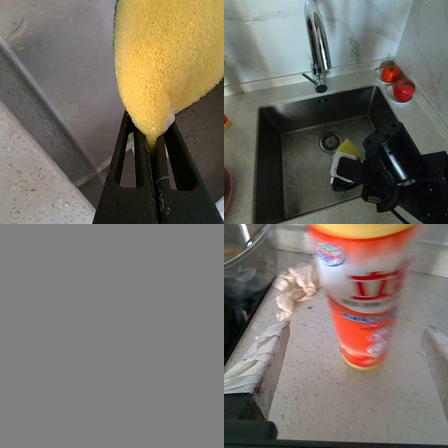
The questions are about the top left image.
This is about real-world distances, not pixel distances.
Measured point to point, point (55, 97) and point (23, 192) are 226 mm apart.
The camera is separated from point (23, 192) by 191 mm.
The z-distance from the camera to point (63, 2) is 384 mm.
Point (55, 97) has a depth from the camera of 400 mm.
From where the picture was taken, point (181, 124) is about 443 mm away.
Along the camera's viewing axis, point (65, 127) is 410 mm out.
